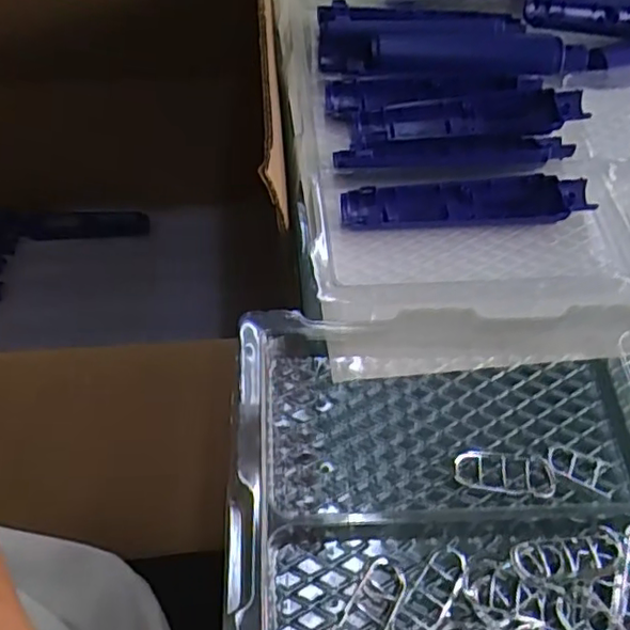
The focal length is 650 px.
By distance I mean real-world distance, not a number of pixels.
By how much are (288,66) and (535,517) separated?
0.381 metres

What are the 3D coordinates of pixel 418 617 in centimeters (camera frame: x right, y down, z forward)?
(4.8, 14.2, 30.8)

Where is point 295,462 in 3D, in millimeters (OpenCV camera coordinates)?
(-10, 79, 348)

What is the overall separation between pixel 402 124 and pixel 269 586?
34.0cm

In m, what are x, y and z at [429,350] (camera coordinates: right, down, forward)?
(0.067, 0.021, 0.385)

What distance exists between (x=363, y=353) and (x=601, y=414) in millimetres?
140

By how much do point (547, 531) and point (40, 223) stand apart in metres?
0.742

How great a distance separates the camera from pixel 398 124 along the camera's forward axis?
1.617 ft

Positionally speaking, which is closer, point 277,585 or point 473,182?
point 277,585

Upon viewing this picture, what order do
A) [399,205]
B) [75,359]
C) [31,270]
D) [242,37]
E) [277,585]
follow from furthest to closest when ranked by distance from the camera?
[31,270]
[242,37]
[75,359]
[399,205]
[277,585]

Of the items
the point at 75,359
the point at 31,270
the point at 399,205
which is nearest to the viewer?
the point at 399,205

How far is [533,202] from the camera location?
0.459 metres

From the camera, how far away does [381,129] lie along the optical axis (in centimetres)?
48.8

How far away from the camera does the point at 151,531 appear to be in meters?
0.522

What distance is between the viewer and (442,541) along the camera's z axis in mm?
326

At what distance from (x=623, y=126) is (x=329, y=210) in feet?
0.843

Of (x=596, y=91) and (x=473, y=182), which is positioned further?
(x=596, y=91)

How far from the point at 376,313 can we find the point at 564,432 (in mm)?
126

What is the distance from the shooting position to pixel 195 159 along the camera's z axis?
812 mm

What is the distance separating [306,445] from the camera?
1.164 feet

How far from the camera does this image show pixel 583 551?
1.062 feet

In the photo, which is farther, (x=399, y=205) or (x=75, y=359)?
(x=75, y=359)

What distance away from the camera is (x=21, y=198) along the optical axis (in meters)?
0.843
